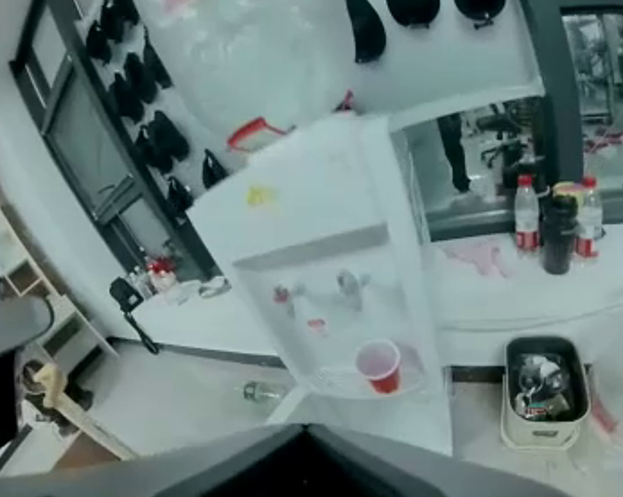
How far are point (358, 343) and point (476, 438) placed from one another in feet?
1.844

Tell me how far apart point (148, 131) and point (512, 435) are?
70.55 inches

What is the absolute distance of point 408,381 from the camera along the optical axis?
0.408 meters

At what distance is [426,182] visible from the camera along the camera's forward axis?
93.6cm

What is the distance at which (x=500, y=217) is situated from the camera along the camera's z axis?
792 mm

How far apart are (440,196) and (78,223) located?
7.557 feet

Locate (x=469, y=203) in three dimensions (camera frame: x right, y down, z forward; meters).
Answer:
(0.565, -0.176, 0.904)

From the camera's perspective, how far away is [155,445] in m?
1.058

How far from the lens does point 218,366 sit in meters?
1.416

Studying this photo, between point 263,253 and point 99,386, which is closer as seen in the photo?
point 263,253

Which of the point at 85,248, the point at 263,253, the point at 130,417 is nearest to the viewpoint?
the point at 263,253

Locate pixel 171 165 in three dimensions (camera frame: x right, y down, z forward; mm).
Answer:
(-697, -430, 1284)

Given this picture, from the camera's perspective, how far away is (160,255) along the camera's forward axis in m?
1.830

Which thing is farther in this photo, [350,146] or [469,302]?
[469,302]

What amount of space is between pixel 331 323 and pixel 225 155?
962 millimetres

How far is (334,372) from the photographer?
0.492 metres

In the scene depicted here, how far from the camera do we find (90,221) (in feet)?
5.731

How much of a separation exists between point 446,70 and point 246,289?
31.53 inches

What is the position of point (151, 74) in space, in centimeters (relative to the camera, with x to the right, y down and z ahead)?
(-66.7, -76.1, 98.9)

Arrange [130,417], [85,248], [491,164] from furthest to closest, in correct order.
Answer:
[85,248]
[130,417]
[491,164]

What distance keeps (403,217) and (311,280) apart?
0.598 ft

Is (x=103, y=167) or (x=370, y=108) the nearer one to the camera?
(x=370, y=108)

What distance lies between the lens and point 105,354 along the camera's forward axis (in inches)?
89.39
